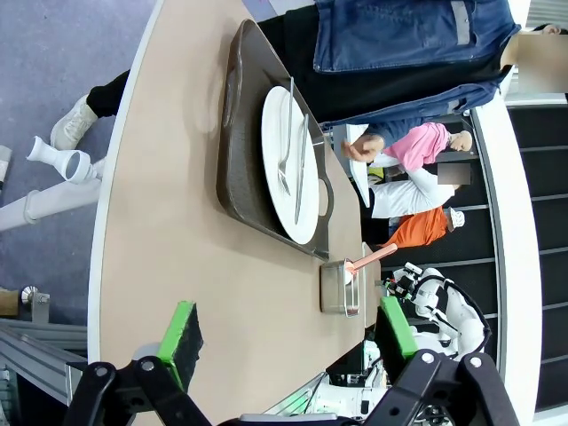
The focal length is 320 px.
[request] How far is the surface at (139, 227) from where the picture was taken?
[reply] around 9.0 inches
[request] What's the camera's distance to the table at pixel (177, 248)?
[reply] around 10.5 inches
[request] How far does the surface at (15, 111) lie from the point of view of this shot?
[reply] around 30.1 inches
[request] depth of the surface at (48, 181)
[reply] around 35.3 inches
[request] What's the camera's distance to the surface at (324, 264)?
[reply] around 26.5 inches
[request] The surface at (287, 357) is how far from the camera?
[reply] around 18.2 inches
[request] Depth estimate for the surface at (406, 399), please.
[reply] around 3.0 inches
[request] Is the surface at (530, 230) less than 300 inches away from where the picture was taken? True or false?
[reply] true
